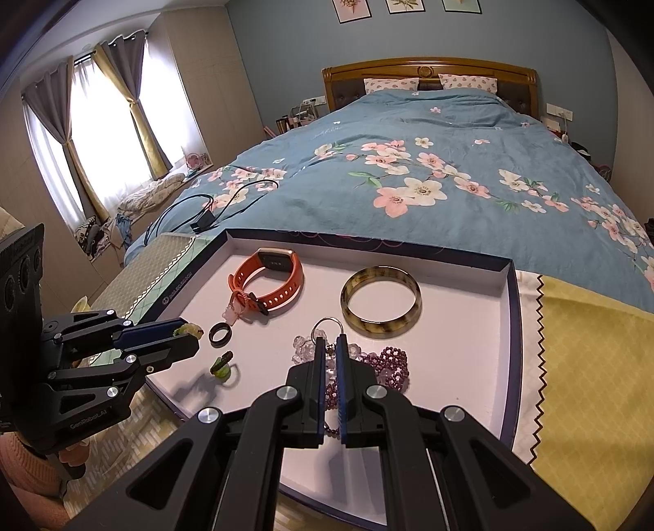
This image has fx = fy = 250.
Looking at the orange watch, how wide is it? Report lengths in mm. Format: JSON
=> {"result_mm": 82}
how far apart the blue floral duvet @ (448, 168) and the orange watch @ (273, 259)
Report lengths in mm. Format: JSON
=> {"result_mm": 542}
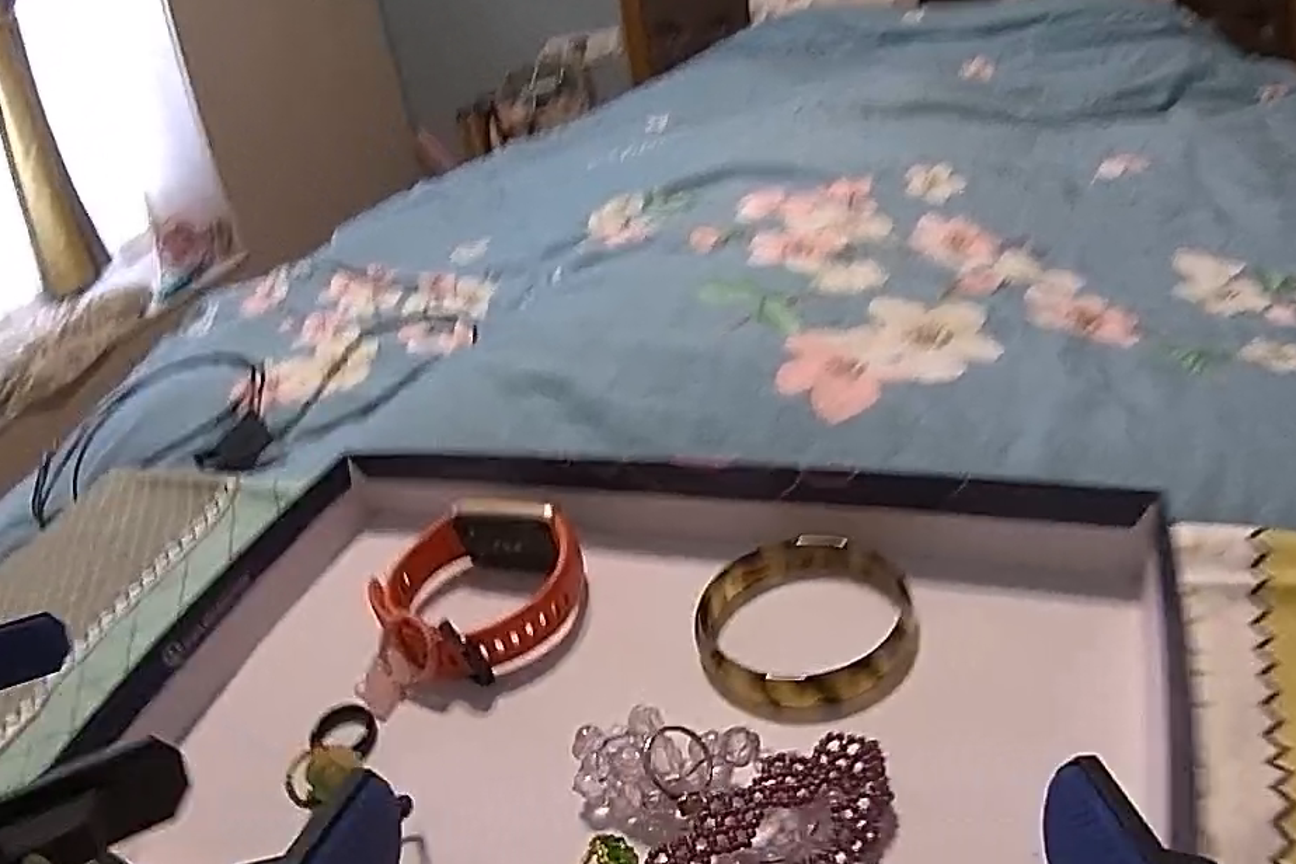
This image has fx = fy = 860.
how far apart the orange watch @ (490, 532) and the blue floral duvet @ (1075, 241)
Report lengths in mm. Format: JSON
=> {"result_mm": 644}
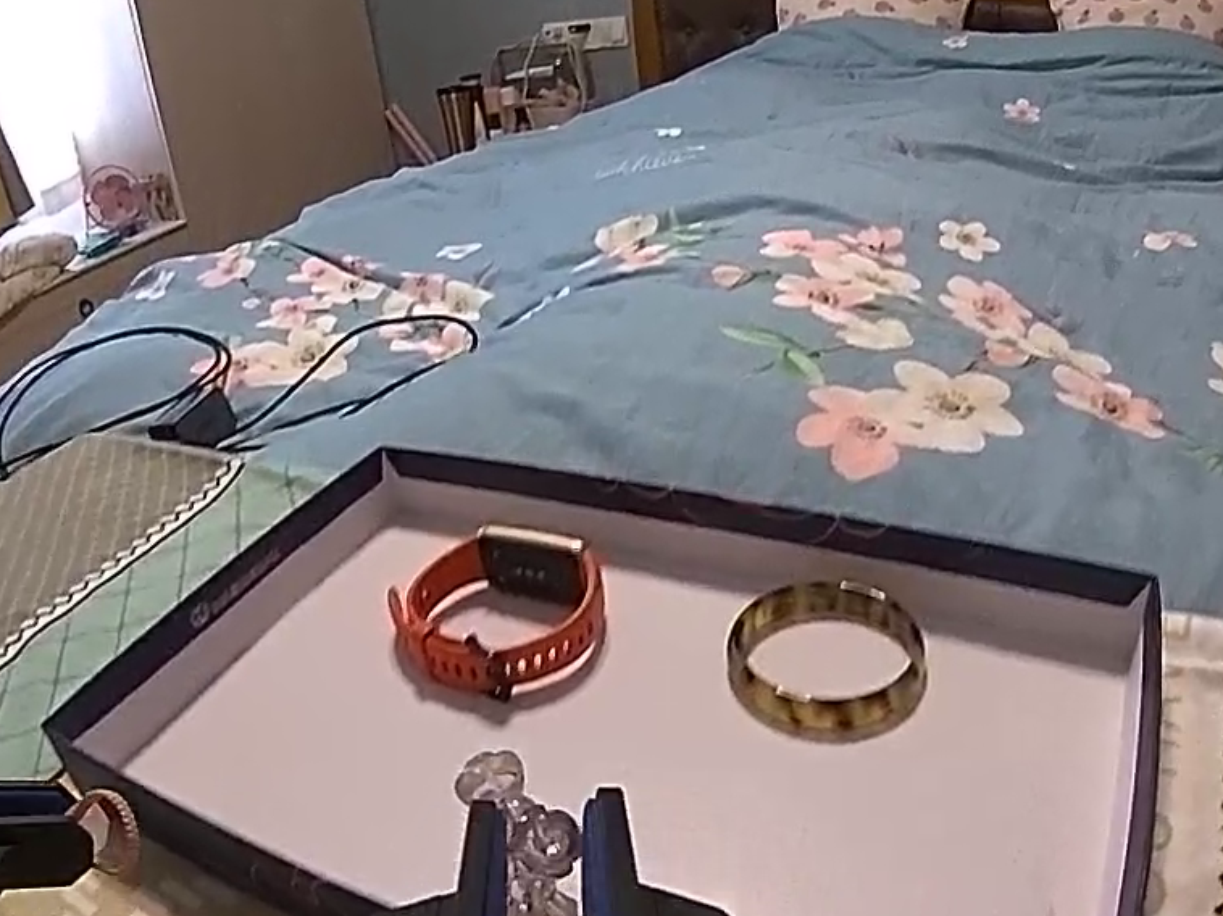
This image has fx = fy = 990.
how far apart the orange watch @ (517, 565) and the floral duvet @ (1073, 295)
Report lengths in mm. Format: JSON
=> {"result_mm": 669}
